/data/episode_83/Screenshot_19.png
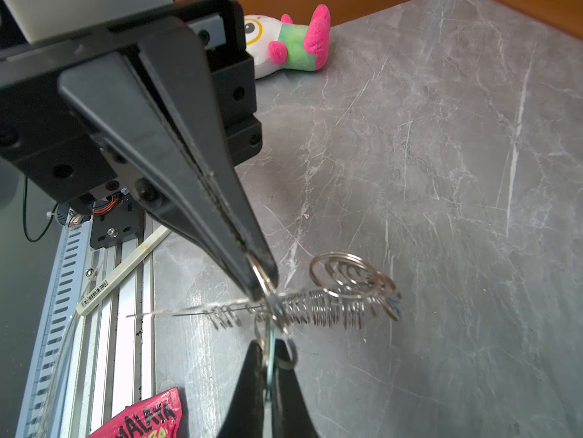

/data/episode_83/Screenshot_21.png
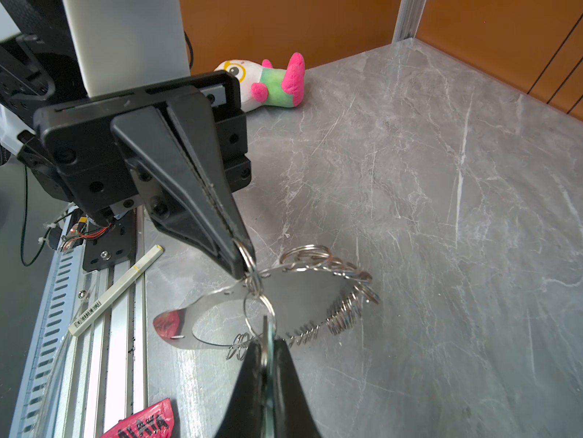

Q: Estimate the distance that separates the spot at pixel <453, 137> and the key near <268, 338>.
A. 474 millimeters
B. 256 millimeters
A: A. 474 millimeters
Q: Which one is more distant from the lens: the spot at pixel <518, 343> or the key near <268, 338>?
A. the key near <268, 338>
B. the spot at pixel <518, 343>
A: B. the spot at pixel <518, 343>
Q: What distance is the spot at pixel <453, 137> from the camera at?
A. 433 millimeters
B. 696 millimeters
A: A. 433 millimeters
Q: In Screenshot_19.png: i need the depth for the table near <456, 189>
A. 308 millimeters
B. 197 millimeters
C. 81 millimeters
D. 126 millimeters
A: A. 308 millimeters
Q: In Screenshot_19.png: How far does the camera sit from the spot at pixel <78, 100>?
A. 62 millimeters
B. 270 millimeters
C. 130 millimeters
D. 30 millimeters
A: A. 62 millimeters
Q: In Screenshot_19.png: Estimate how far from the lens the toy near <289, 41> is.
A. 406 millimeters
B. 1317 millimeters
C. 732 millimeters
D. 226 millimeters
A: A. 406 millimeters
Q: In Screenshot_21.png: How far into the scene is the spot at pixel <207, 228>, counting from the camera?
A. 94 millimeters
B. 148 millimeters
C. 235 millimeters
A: A. 94 millimeters
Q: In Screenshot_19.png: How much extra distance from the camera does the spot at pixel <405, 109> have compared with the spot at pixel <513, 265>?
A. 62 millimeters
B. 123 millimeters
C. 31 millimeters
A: B. 123 millimeters
